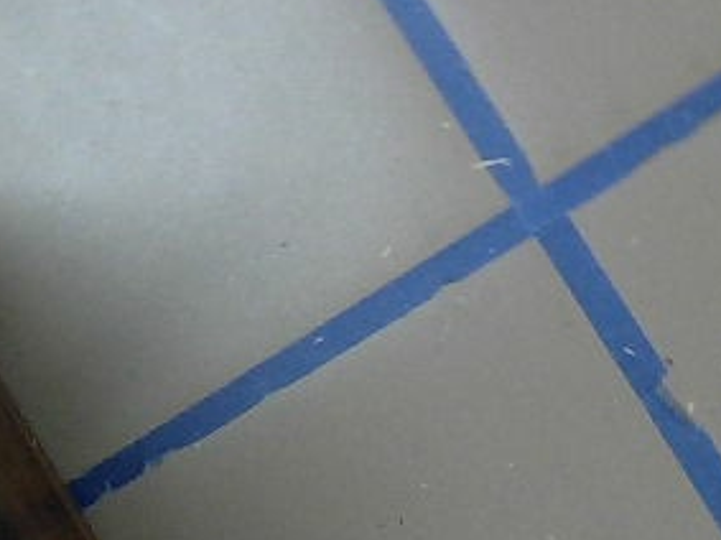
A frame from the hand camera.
Along the camera's viewing axis, the point at [136, 156] is 340 millimetres out.
Along the camera's viewing axis, the point at [143, 286] is 341 millimetres out.
Along the camera's viewing axis, the point at [335, 322] is 333 millimetres out.
Along the camera's viewing axis, the point at [240, 90] is 335 millimetres out.
Along the camera's viewing axis, the point at [658, 143] is 318 millimetres out.
Along the camera's viewing axis, the point at [686, 128] is 316 millimetres out.
From the look of it, the point at [271, 113] is 333 millimetres from the camera.
As the crow flies, the point at [271, 113] to the point at [136, 156] is 41 millimetres.
